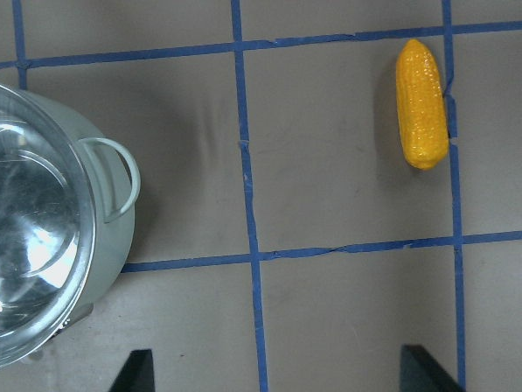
Question: How far off is the yellow-orange corn from the fingertips in each gripper direction?
Answer: 17.4 centimeters to the right; 13.0 centimeters up; 27.6 centimeters forward

